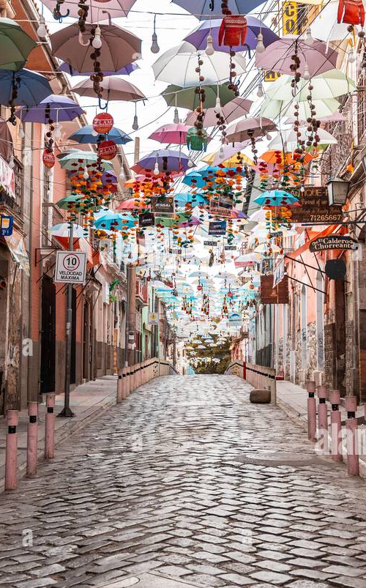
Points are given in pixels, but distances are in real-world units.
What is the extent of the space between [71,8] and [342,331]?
52.6ft

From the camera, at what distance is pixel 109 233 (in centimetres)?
2485

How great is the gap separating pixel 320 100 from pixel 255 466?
22.1 ft

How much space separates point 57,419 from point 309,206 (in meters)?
7.16

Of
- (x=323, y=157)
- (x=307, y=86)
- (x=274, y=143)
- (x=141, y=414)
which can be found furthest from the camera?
(x=323, y=157)

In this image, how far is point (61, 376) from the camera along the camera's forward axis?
2574cm

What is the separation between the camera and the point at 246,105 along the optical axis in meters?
13.4

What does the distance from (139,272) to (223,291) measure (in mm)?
6131

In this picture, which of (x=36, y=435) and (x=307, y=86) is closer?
(x=36, y=435)

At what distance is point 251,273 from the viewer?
4168 cm

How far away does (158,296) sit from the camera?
2591 inches

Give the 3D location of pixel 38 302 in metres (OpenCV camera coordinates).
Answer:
(-4.01, 0.22, 22.47)

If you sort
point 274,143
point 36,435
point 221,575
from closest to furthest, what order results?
point 221,575, point 36,435, point 274,143

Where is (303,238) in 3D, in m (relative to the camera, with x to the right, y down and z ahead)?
(3.89, -1.80, 26.68)

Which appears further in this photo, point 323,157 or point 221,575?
point 323,157

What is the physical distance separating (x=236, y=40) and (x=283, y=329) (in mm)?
31087

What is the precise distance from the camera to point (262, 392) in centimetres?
2290

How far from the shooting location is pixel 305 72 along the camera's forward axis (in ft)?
39.6

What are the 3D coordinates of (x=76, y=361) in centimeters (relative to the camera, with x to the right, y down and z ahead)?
(-397, 251, 3030)

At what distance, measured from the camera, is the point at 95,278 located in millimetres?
31592

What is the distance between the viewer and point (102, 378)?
37576 mm

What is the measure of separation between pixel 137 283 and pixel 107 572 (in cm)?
5017

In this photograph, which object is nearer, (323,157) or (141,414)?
(141,414)
